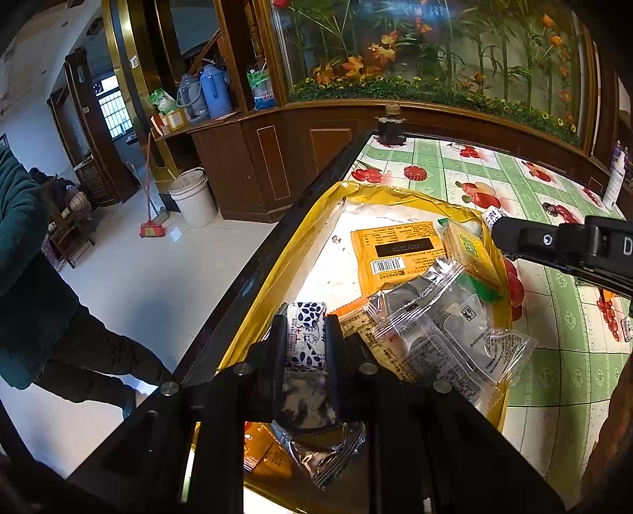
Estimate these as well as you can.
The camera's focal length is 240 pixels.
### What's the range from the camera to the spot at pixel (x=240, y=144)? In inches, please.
48.9 in

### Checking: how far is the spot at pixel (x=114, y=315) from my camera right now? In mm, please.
1260 mm

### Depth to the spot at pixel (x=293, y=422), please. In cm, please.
10.9 cm

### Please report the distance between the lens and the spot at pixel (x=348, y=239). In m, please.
0.266 m

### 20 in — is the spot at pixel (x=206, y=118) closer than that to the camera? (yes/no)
no

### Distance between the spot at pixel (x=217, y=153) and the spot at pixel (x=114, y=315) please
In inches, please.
50.6 in

